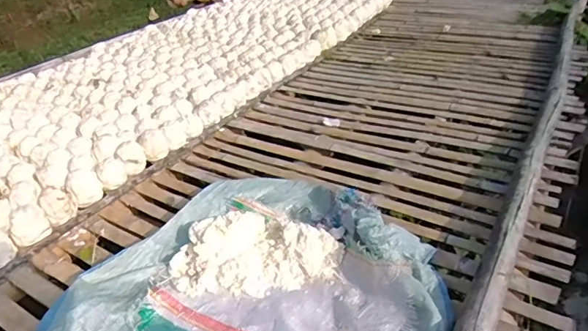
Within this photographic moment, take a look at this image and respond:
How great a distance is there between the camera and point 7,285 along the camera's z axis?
3.215 feet

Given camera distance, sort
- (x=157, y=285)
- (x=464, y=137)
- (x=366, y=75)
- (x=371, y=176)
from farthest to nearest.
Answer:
(x=366, y=75) → (x=464, y=137) → (x=371, y=176) → (x=157, y=285)

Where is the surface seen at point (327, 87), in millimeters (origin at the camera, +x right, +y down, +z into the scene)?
(127, -299, 1771)

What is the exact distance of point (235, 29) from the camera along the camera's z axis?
2138 millimetres

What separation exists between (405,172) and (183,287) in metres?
0.639

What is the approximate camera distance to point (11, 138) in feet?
4.456

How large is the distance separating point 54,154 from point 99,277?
20.05 inches

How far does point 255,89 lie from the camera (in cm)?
167.1

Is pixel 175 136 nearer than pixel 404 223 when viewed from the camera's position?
No

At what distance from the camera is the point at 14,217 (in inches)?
41.98

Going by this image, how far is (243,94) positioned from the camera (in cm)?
161.2

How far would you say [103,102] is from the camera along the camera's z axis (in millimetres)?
1536

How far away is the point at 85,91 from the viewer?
161.9 cm

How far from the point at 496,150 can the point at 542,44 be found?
2.719 feet

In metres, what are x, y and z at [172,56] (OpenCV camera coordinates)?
(-0.510, -0.458, 1.901)

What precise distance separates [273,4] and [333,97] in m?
0.982

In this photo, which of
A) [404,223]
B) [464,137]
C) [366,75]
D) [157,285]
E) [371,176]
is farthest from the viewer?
[366,75]

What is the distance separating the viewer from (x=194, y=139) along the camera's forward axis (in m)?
1.442

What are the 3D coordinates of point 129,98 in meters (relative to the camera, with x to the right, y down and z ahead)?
(-0.563, -0.229, 1.555)

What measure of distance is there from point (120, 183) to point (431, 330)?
87.1 centimetres

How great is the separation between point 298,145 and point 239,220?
0.463 metres

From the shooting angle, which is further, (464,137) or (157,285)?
(464,137)
